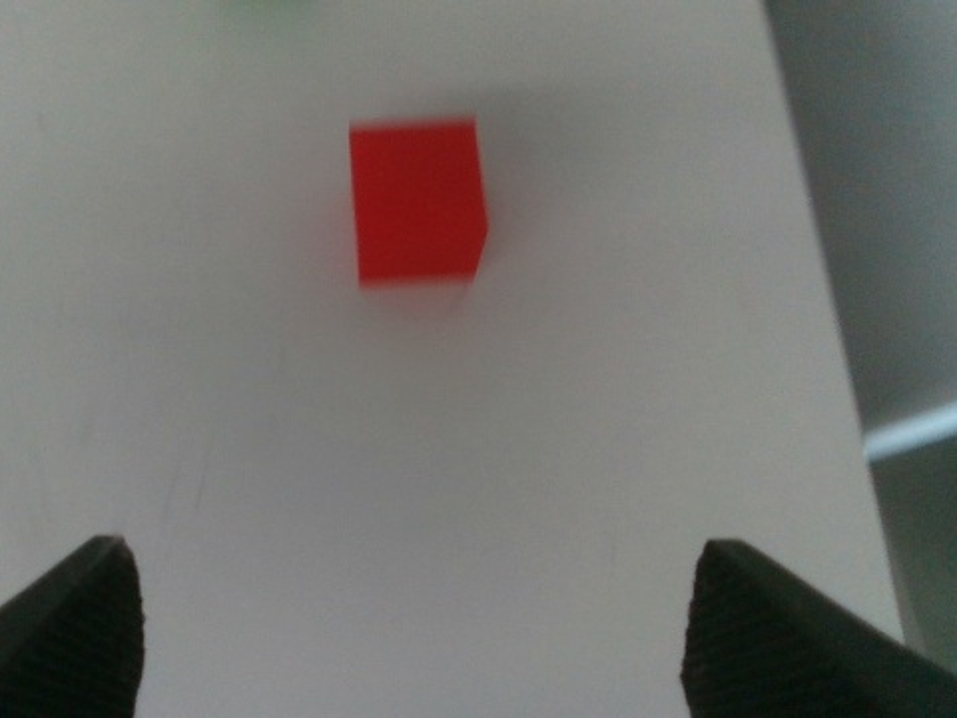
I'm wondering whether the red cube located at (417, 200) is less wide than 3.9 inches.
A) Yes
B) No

A)

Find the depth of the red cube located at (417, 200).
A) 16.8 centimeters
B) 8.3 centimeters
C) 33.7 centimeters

C)

